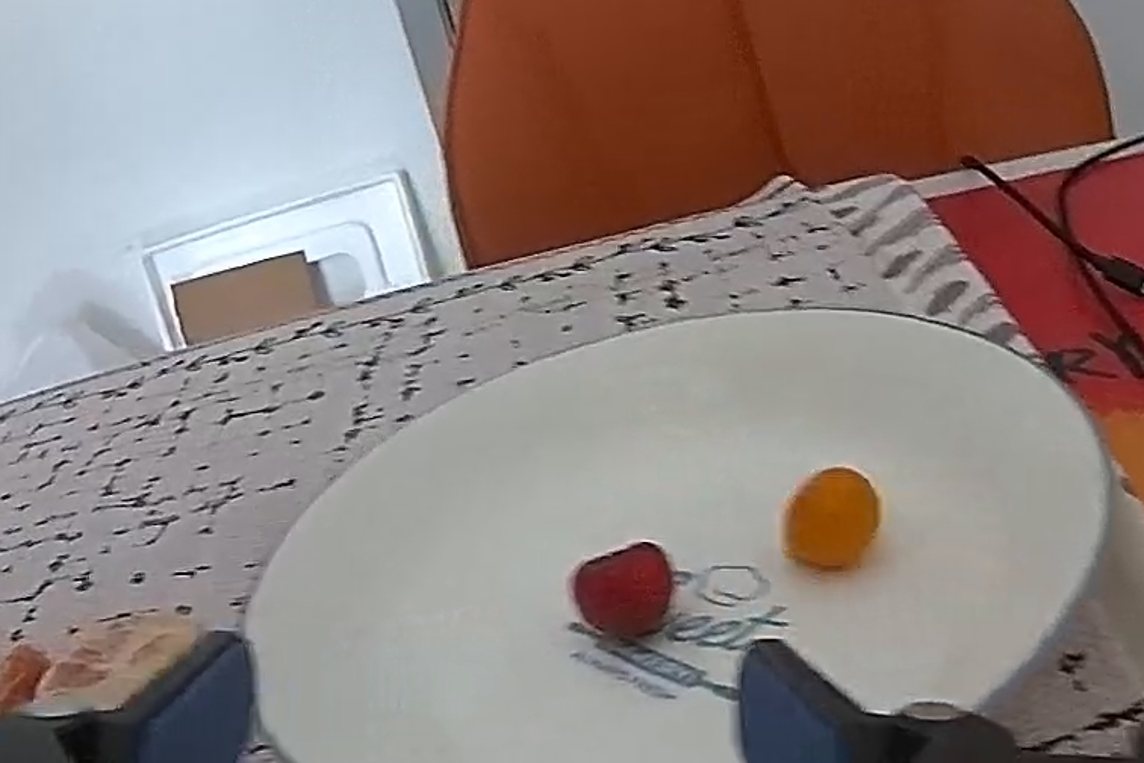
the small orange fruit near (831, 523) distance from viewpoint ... 10.3 in
